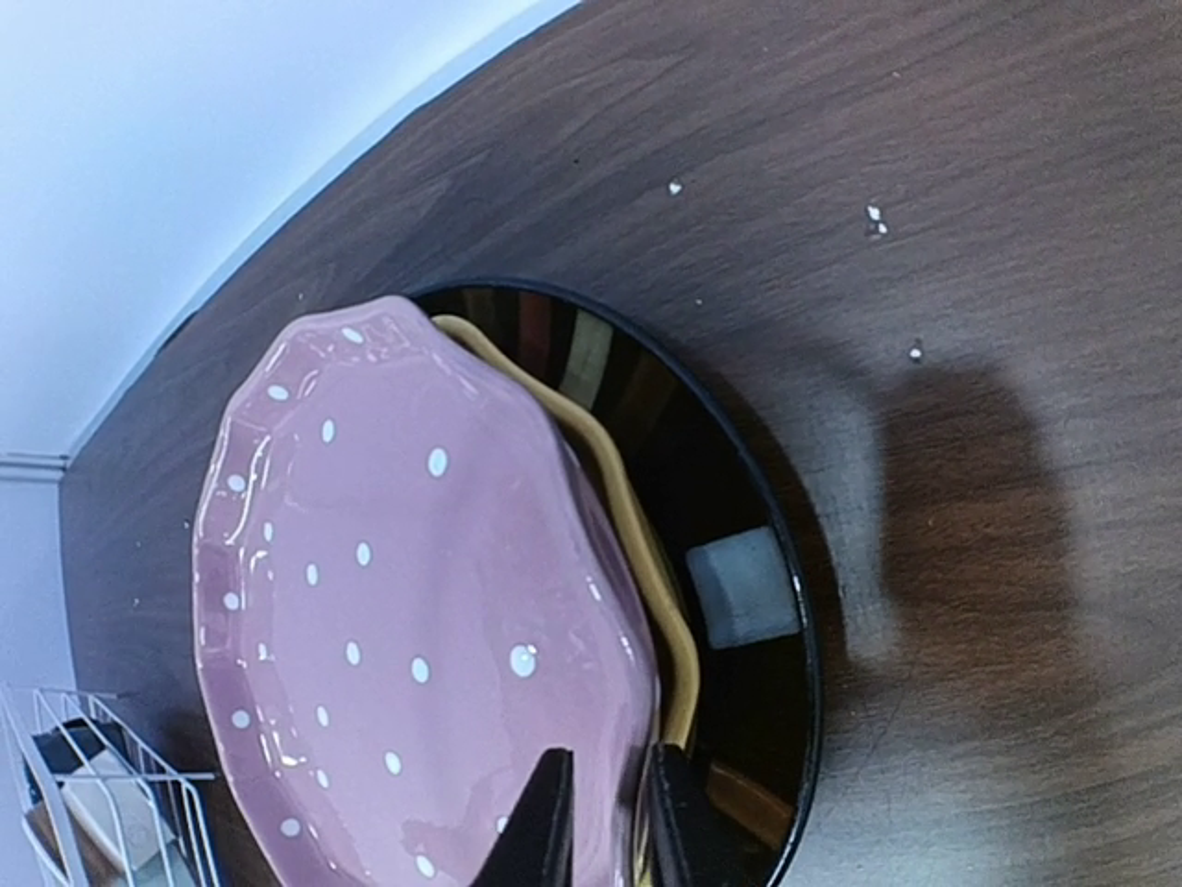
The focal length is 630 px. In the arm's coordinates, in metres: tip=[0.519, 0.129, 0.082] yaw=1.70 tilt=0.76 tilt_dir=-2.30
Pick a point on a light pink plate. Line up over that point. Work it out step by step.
Light pink plate: at (420, 618)
Spot straight below the gripper: (619, 769)
Offset right in the image ≈ -0.064 m
Offset up in the image ≈ 0.019 m
Image right, in the arm's axes = (cos(yaw), sin(yaw)) = (cos(1.70), sin(1.70)) = (-0.129, 0.992)
Image up, in the arm's axes = (-sin(yaw), cos(yaw)) = (-0.992, -0.129)
Move = offset right × image right + offset up × image up = -0.064 × (-0.129, 0.992) + 0.019 × (-0.992, -0.129) = (-0.011, -0.066) m
Goal = tip + move = (0.519, 0.129) + (-0.011, -0.066) = (0.508, 0.063) m
Length of the move = √((-0.011)² + (-0.066)²) = 0.067 m
Lined up before moving (within 0.02 m)? 0.067 ≥ 0.02, so no
